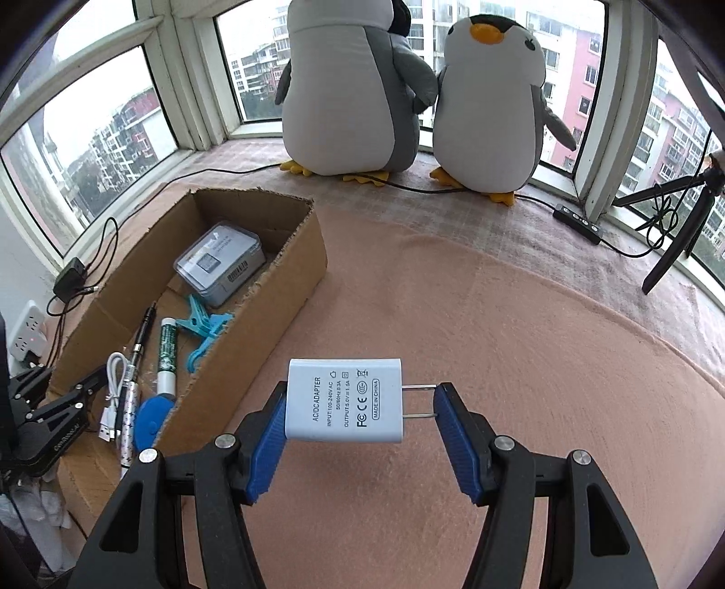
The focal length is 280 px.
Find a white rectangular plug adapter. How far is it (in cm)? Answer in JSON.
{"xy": [335, 399], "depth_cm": 10.4}
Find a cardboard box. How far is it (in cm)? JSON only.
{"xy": [265, 305], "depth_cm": 16.1}
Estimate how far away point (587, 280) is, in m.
0.214
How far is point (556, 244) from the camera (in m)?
0.242
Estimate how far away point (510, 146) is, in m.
0.214
